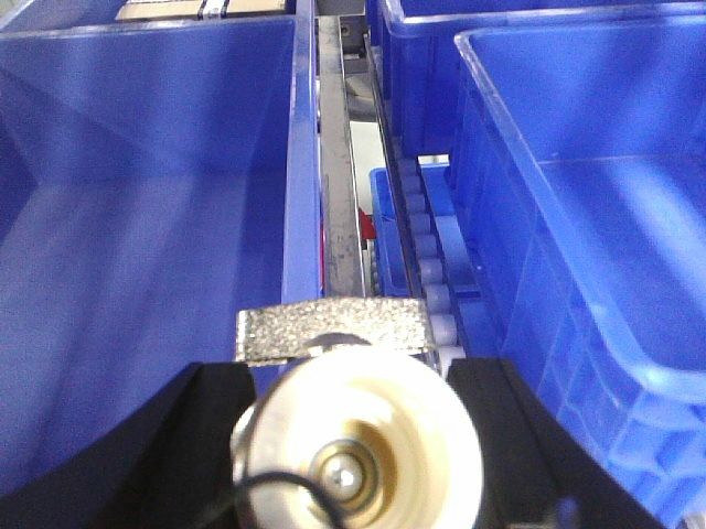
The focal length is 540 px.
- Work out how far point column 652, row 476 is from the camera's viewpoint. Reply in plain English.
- Point column 652, row 476 lies at roughly 26.8 cm from the camera.
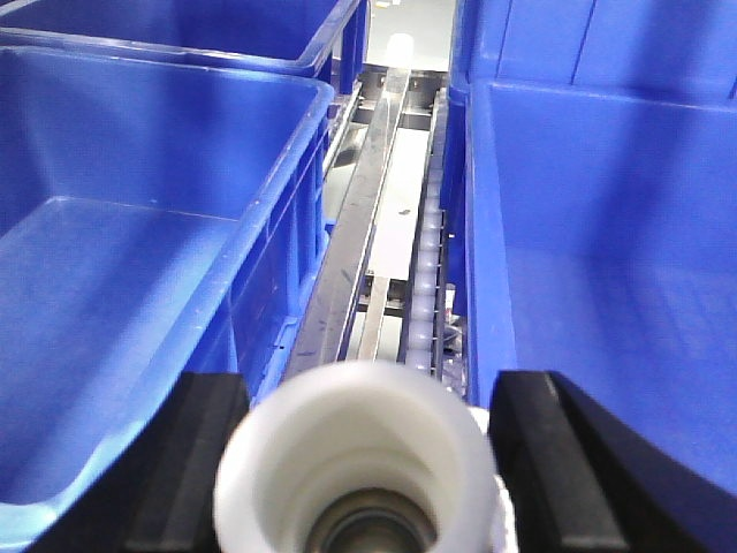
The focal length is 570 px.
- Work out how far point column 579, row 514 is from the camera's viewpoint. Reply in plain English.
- Point column 579, row 514 lies at roughly 7.5 cm from the camera.
